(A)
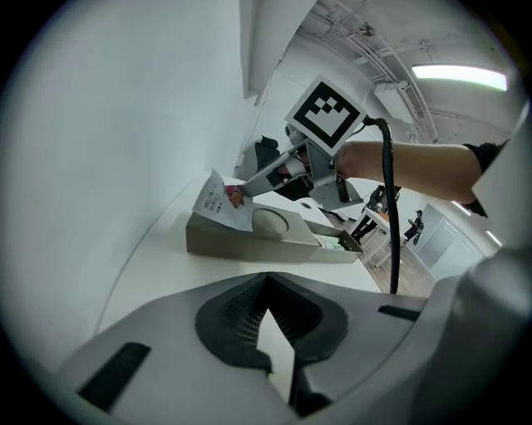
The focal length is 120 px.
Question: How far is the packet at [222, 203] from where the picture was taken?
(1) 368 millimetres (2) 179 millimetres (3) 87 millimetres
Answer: (2)

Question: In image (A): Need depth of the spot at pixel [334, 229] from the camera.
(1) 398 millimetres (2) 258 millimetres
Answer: (1)

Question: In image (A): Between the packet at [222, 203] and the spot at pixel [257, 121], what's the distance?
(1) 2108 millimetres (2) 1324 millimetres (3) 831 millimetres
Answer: (1)

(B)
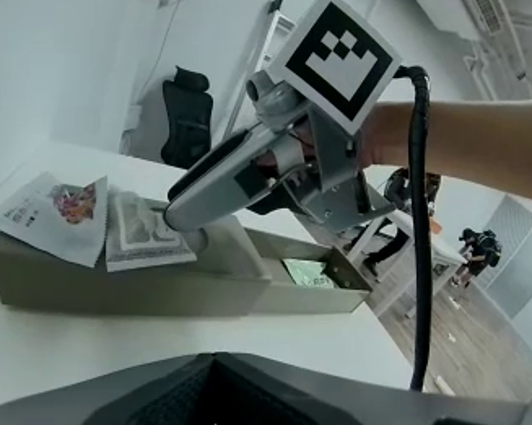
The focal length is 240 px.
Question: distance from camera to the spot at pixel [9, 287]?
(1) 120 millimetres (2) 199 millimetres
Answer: (1)

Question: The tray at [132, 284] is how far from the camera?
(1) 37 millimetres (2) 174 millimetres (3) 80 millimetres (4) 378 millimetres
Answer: (2)

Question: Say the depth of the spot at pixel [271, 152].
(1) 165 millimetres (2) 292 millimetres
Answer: (1)

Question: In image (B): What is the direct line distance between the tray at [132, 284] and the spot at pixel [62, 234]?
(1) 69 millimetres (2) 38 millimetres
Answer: (1)

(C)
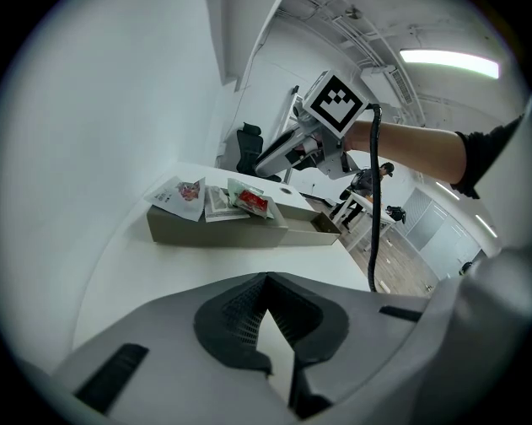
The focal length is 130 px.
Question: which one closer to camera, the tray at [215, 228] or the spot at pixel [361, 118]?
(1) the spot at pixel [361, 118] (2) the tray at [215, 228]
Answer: (2)

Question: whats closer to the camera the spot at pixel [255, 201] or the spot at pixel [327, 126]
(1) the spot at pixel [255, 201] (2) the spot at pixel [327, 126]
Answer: (2)

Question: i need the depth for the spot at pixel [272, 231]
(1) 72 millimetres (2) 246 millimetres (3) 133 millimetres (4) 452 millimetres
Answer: (2)

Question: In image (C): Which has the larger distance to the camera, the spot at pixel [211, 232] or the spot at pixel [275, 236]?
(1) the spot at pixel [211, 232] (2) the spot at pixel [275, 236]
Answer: (2)

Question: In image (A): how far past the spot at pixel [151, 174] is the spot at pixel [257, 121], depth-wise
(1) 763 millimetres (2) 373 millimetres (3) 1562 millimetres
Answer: (3)

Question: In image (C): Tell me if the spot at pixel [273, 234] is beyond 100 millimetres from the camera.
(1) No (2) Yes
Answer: (2)

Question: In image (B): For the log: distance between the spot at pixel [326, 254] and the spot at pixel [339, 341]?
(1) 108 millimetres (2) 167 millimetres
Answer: (2)

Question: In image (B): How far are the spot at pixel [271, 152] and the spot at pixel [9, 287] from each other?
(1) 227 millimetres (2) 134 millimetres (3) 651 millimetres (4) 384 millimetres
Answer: (1)

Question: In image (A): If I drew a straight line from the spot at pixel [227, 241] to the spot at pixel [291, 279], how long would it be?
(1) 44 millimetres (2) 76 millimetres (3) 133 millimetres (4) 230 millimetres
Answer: (3)

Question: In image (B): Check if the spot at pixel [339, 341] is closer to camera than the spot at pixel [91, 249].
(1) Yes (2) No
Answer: (2)

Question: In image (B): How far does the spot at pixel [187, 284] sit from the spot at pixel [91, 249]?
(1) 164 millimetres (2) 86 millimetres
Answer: (2)

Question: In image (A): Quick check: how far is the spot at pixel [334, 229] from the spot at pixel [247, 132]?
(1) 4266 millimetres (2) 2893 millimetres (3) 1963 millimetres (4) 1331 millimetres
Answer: (3)

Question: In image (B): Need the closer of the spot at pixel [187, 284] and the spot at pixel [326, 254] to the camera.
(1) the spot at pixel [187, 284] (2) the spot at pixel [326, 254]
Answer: (1)

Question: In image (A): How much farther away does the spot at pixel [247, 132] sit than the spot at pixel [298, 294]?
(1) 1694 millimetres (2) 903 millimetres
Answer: (1)

